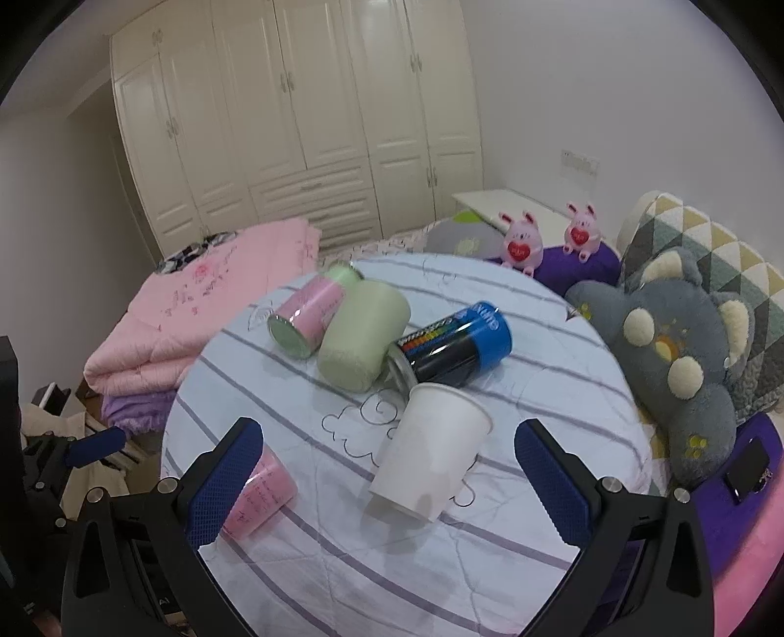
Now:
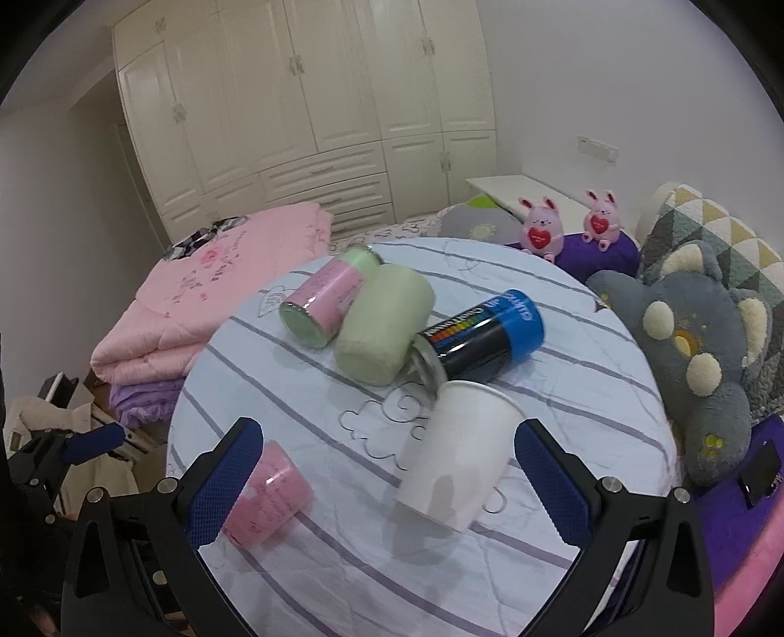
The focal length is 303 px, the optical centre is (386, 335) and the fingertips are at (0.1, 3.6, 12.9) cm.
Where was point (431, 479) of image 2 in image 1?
[403, 475]
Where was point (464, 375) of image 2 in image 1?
[434, 380]
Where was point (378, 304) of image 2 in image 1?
[358, 317]
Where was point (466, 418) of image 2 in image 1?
[434, 419]
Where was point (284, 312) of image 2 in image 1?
[272, 325]
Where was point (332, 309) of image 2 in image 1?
[316, 322]
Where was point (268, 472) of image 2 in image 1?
[258, 470]
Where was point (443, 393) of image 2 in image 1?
[413, 397]
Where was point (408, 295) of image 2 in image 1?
[385, 308]
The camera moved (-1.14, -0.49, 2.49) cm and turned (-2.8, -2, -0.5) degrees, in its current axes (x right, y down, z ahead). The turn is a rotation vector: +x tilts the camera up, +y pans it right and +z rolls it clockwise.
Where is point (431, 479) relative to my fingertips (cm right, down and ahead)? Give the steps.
Same point in image 1: (403, 475)
Lens distortion: too large to triangulate
Estimated depth: about 16.3 cm
Right of the camera: about 2.6 cm
Down from the camera: about 8.5 cm
Offset = (right, down, depth) - fingertips = (2.6, 8.5, 16.3) - (0.1, 3.6, 12.9) = (2.5, 4.9, 3.4) cm
If I closed now, would that point be between the fingertips? no
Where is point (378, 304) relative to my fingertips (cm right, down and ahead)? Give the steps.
Same point in image 1: (358, 317)
Lens distortion: too large to triangulate
Estimated depth: about 27.5 cm
Right of the camera = (x - centre x) * depth / focal length = (378 - 386) * 27.5 / 303 = -0.7 cm
Down from the camera = (y - centre y) * depth / focal length = (304 - 335) * 27.5 / 303 = -2.8 cm
Offset = (right, down, depth) - fingertips = (-0.7, -2.8, 27.5) - (0.1, 3.6, 12.9) = (-0.8, -6.4, 14.6) cm
If I closed now, would that point be between the fingertips? no
